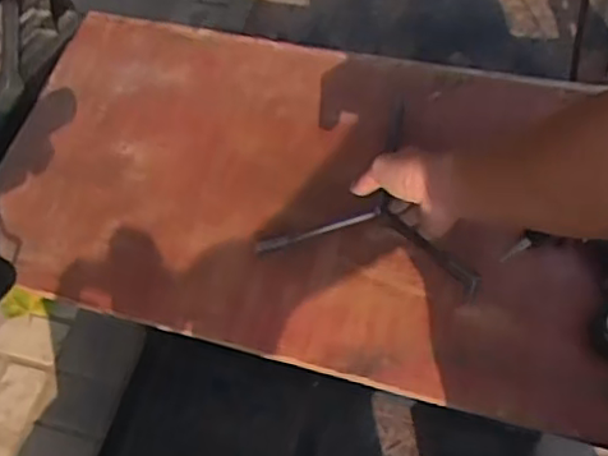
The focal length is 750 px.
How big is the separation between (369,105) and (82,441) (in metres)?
0.841

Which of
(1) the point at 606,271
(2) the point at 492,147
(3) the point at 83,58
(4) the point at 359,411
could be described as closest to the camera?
(2) the point at 492,147

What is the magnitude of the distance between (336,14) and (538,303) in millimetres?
584

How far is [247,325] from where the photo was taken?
755 millimetres

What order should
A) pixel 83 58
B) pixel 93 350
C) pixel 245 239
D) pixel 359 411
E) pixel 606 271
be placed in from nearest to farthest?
pixel 606 271, pixel 245 239, pixel 83 58, pixel 359 411, pixel 93 350

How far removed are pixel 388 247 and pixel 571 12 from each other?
0.521 metres

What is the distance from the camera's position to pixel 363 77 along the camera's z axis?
33.74 inches

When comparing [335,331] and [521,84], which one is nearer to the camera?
[335,331]

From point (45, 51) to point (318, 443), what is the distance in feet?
2.045

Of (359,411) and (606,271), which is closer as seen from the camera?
(606,271)

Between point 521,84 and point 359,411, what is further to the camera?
point 359,411

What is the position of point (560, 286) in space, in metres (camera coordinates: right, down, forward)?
(0.243, 0.056, 0.708)

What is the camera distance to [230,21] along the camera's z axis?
1.781 meters

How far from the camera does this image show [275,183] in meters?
0.842

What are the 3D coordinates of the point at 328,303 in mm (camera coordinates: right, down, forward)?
(25, 75, 752)

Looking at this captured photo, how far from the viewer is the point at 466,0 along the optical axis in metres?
1.074

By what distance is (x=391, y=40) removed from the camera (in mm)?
1133

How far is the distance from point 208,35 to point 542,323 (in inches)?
20.75

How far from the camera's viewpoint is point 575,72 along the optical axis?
1.090m

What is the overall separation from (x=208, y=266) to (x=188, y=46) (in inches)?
11.91

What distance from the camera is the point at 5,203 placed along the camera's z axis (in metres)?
0.866

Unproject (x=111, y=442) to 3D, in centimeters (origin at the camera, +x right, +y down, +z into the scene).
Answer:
(-26.5, 29.6, 105.6)

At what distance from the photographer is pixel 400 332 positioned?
28.75 inches
